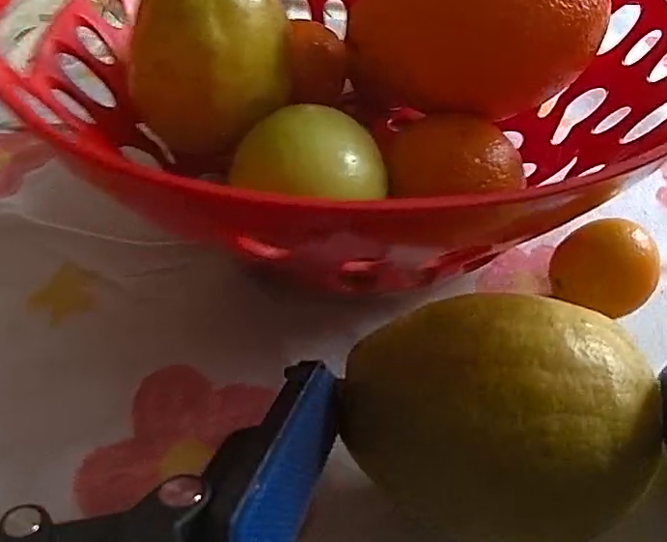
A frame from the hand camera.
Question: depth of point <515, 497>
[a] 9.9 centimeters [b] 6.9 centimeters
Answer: a

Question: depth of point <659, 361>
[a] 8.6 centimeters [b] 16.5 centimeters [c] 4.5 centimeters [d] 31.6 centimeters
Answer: b

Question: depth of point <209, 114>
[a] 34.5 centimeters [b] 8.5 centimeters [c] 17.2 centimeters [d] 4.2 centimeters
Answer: c

